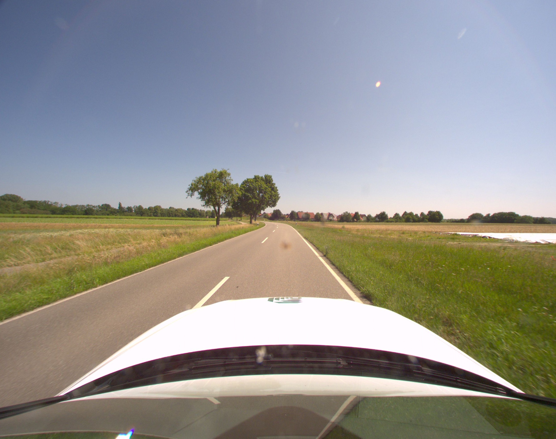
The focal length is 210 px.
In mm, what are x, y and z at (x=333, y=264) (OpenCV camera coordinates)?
(1716, 1515, 6967)

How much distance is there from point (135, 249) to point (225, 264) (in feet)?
19.6

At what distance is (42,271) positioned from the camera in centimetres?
543

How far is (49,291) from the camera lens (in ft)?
14.2

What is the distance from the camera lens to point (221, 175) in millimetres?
25831

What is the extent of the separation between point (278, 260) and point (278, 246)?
398 cm

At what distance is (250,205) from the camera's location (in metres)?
49.1

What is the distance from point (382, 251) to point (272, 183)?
136 feet

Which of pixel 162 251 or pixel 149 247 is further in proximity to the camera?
pixel 149 247

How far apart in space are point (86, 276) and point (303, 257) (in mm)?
6548

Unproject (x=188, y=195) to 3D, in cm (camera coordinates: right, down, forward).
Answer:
(-1154, -275, 2556)

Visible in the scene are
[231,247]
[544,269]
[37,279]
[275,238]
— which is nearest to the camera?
[37,279]

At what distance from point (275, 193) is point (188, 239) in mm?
36190

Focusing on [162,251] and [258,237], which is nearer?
[162,251]

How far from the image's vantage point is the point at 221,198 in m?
29.1

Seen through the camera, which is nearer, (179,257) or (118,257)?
(118,257)

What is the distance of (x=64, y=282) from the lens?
15.4 feet

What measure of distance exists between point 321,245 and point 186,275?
6.68 metres

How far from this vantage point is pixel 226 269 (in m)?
6.39

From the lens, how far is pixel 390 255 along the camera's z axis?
22.3 ft

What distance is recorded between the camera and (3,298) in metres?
3.97

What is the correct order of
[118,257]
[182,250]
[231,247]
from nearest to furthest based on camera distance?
1. [118,257]
2. [182,250]
3. [231,247]

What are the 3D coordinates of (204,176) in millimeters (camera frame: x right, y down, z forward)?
(-9081, -4849, 24583)
